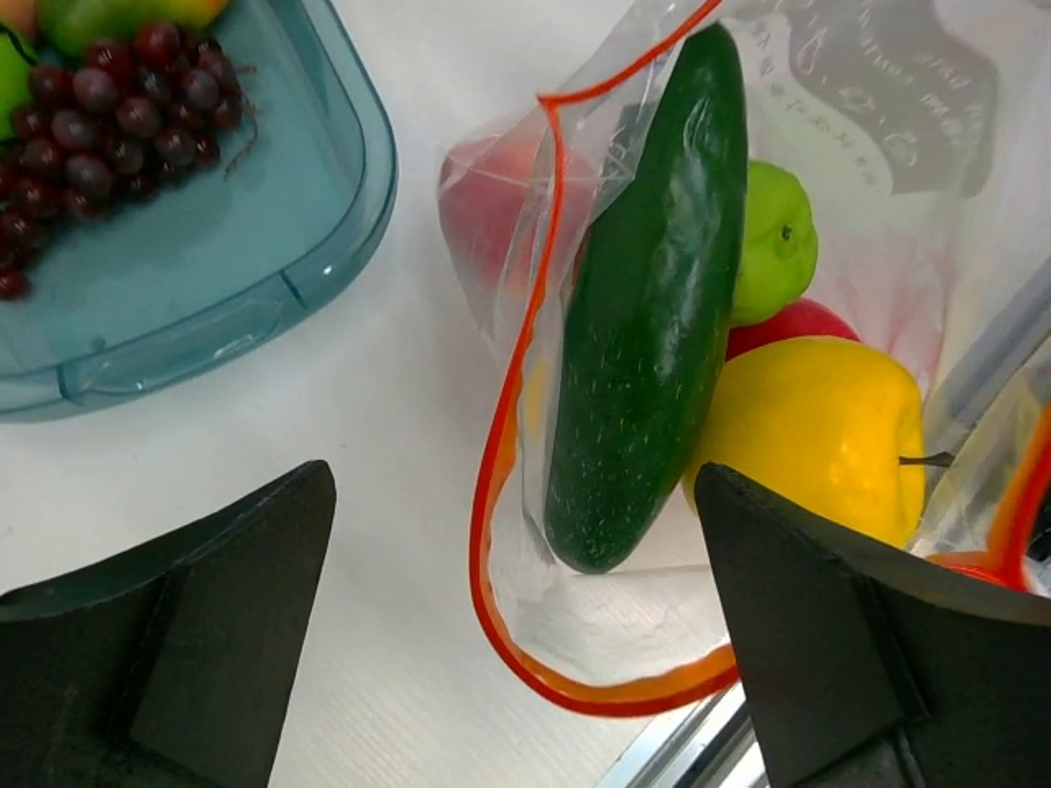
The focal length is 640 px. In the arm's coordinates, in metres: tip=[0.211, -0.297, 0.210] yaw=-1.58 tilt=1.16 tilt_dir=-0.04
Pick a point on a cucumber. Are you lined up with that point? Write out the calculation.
Cucumber: at (649, 312)
Going straight down, the gripper lands at: (494, 543)
Gap right in the picture ≈ 0.035 m
Gap up in the picture ≈ 0.047 m
Picture right, in the arm's axes = (cos(yaw), sin(yaw)) = (cos(-1.58), sin(-1.58)) = (-0.009, -1.000)
Picture up, in the arm's axes = (-sin(yaw), cos(yaw)) = (1.000, -0.009)
Move = gap right * picture right + gap up * picture up = 0.035 * (-0.009, -1.000) + 0.047 * (1.000, -0.009) = (0.047, -0.035) m
New position = tip + move = (0.211, -0.297) + (0.047, -0.035) = (0.258, -0.332) m
Distance to move = sqrt(0.047^2 + (-0.035)^2) = 0.059 m
Lined up (within 0.02 m)? 0.059 >= 0.02, so no
